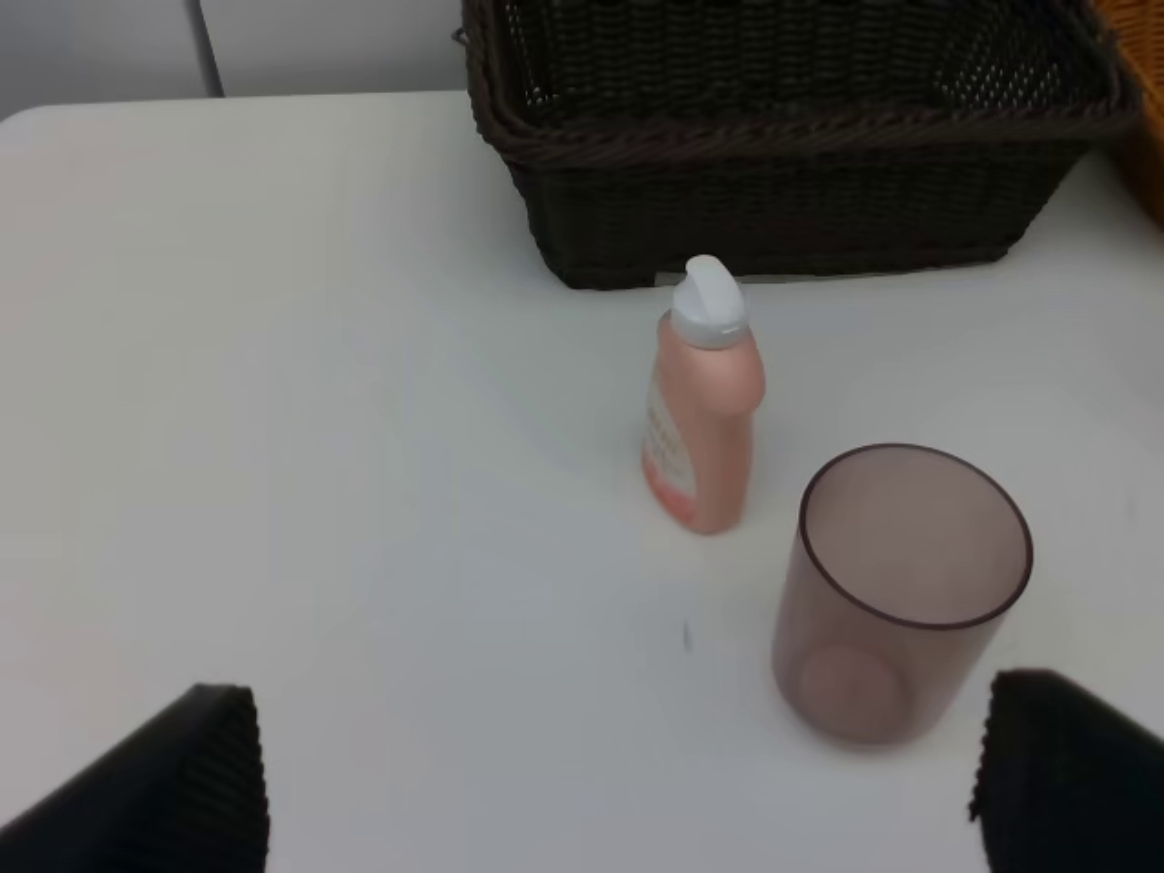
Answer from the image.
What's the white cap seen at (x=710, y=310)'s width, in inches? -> 1.0 in
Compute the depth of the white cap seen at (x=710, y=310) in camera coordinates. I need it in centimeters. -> 39.0 cm
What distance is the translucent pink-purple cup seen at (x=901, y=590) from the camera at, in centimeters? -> 40.5 cm
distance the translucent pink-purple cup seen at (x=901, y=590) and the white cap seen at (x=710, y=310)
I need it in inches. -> 4.9 in
